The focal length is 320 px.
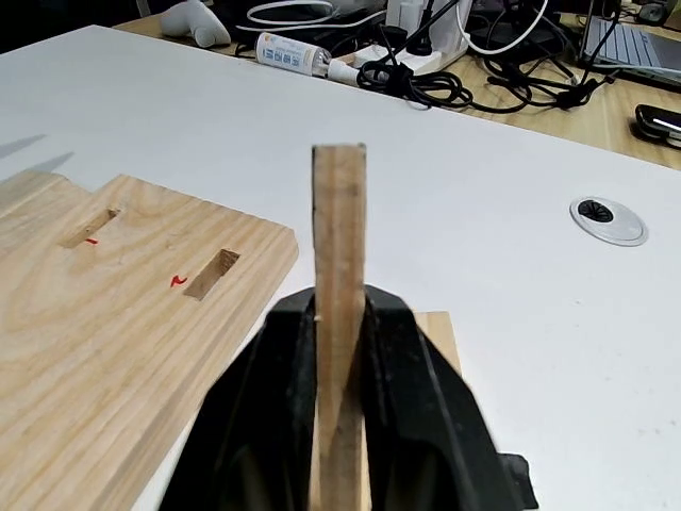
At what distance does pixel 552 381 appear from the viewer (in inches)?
6.88

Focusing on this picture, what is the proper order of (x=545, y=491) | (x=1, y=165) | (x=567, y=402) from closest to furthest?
1. (x=545, y=491)
2. (x=567, y=402)
3. (x=1, y=165)

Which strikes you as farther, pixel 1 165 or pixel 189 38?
pixel 189 38

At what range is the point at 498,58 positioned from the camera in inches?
20.34

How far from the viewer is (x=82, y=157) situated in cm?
28.8

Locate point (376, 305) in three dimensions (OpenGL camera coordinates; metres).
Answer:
(0.009, -0.008, -0.082)

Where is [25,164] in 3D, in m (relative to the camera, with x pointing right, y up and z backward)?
(-0.274, 0.096, -0.277)

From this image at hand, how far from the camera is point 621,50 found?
0.572m

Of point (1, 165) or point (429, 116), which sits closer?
point (1, 165)

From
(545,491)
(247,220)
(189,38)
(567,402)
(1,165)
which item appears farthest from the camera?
(189,38)

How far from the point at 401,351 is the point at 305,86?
1.391 ft

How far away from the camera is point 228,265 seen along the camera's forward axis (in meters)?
0.193

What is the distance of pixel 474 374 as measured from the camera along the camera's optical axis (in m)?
0.175

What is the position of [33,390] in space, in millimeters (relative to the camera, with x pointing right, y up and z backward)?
(-129, -49, -135)

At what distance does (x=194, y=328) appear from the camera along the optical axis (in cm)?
15.8

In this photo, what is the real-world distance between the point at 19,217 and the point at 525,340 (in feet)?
1.063

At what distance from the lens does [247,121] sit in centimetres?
34.1

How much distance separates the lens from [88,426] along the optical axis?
0.128m

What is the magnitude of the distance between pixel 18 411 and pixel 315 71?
445mm

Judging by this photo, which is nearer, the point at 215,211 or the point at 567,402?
the point at 567,402

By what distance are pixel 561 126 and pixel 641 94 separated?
222 millimetres

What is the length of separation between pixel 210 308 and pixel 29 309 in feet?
0.288

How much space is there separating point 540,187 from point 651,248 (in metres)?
0.094
